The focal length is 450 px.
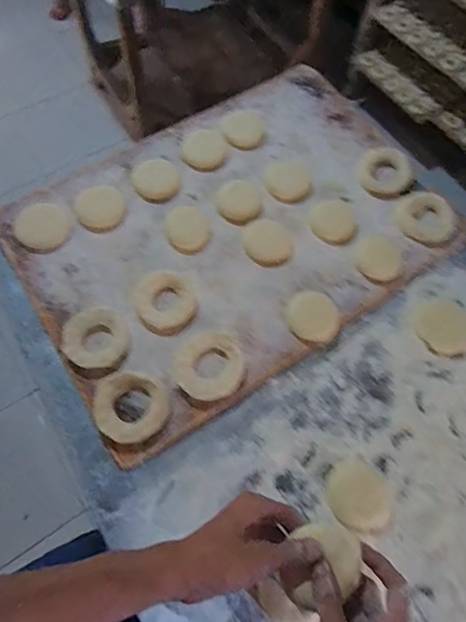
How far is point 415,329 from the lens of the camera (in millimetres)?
601

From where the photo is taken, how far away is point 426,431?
1.817 ft

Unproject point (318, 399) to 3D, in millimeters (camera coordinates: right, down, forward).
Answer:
(107, 109, 572)

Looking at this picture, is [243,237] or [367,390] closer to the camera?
[367,390]

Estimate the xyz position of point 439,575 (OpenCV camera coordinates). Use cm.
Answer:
(22.0, 27.9, 49.8)

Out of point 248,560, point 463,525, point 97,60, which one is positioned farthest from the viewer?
point 97,60

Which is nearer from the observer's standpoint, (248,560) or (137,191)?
(248,560)

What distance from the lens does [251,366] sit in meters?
0.57

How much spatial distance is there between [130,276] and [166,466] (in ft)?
0.81

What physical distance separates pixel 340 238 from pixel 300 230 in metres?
0.06

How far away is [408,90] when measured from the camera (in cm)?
179.2

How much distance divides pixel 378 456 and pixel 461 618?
0.17 meters

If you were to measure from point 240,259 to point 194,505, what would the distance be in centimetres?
31.4

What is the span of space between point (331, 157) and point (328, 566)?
555 millimetres

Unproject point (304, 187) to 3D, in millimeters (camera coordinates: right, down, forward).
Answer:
(111, -191, 677)

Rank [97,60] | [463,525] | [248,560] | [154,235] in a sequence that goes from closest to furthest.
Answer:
[248,560], [463,525], [154,235], [97,60]

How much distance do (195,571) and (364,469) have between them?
0.23m

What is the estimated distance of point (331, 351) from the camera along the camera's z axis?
23.31 inches

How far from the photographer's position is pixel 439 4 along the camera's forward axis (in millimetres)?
1576

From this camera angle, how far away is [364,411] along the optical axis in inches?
22.25

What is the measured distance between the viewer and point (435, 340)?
59.6 cm

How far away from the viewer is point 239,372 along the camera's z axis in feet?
1.86
